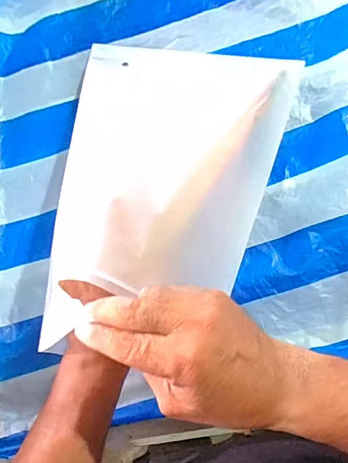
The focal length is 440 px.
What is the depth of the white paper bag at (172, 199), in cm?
41.5
